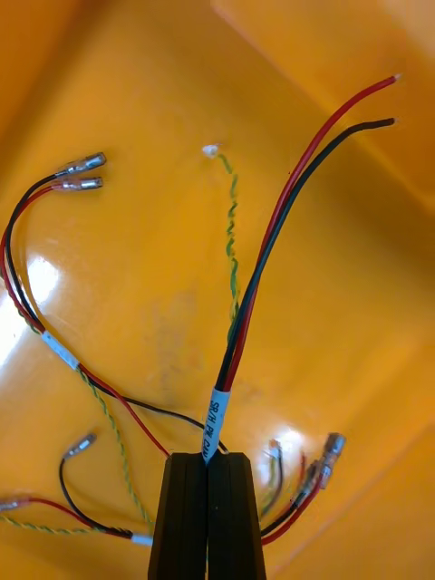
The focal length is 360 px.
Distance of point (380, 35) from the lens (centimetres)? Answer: 14.0
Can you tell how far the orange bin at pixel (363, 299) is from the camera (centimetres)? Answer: 18.2
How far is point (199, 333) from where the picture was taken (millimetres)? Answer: 183
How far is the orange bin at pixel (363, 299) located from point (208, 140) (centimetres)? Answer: 10.9
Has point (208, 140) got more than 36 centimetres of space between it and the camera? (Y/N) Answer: N
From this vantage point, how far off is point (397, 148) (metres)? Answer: 0.156
